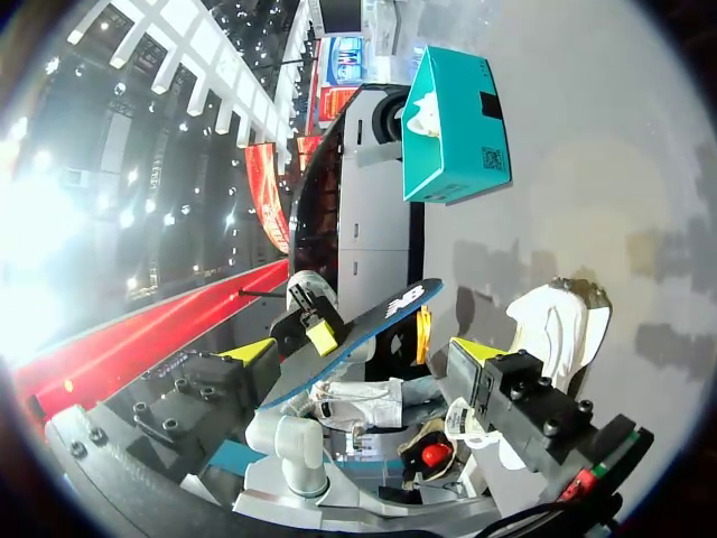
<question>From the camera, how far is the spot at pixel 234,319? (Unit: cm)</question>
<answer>609.8</answer>
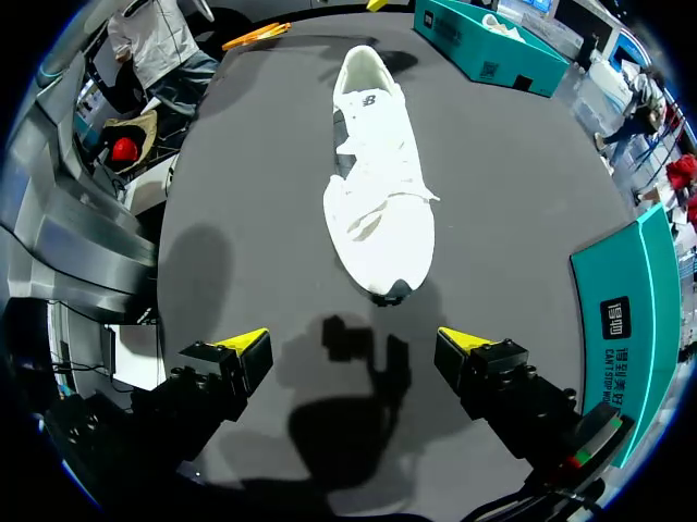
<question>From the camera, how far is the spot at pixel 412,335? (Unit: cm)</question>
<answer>22.2</answer>
